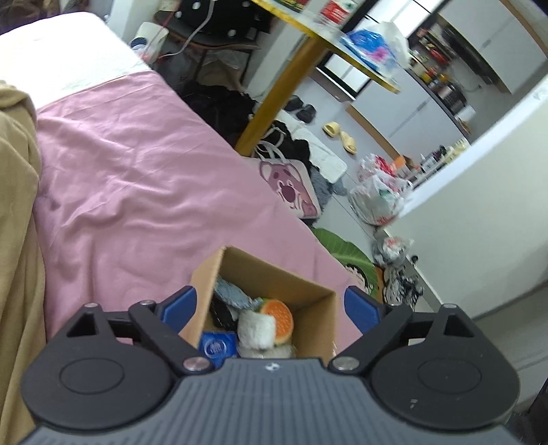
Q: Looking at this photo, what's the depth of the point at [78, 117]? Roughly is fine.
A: 31 centimeters
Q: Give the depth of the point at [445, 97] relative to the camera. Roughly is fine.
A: 171 centimeters
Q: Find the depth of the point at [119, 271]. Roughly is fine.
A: 26 centimeters
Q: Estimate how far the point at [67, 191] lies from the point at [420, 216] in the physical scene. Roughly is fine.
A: 137 centimeters
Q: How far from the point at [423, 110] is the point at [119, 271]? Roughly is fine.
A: 236 centimeters
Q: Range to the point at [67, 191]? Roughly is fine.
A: 25 centimeters
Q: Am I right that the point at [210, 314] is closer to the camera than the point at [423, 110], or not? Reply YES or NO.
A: YES
